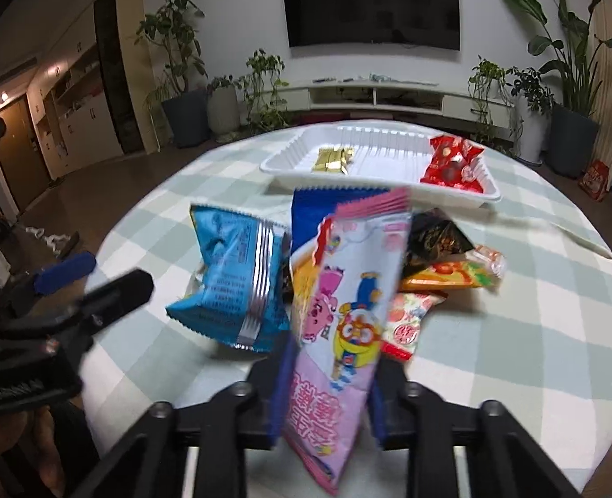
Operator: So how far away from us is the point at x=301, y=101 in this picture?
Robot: ~189.6 centimeters
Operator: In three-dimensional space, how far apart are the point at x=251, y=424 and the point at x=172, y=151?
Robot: ~284.7 centimeters
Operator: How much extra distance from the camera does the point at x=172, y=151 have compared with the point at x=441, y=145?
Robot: ~206.7 centimeters
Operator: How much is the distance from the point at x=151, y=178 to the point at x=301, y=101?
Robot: ~131.2 centimeters
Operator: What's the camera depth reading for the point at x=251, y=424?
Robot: ~6.3 centimeters
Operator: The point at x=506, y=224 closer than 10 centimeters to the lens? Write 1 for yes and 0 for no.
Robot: 0
